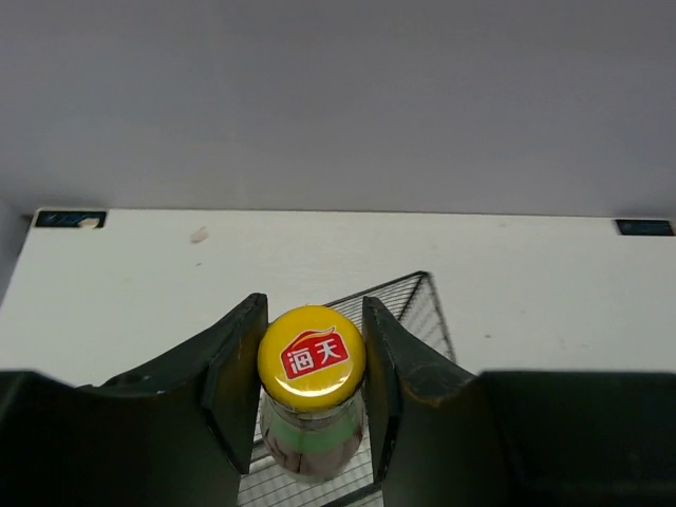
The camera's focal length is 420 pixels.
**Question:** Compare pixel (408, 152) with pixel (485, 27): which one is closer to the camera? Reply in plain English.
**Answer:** That's pixel (485, 27).

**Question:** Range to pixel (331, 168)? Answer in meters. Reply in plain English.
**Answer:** 0.61 m.

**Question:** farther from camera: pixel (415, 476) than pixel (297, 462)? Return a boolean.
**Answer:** false

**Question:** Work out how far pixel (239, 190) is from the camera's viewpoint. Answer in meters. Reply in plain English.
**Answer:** Close to 0.65 m.

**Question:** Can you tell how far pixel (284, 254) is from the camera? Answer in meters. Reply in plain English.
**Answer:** Around 0.66 m.

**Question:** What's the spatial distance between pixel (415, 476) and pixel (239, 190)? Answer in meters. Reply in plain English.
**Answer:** It's about 0.62 m.

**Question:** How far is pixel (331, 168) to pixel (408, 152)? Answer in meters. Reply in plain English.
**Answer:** It's about 0.11 m.

